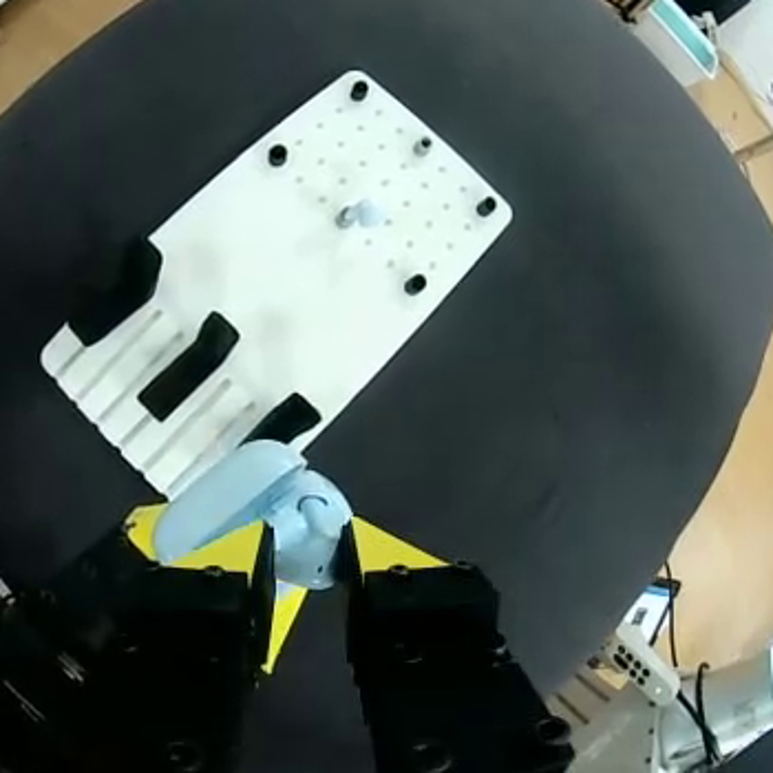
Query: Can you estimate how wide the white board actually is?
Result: 158 mm
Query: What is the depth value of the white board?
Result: 281 mm
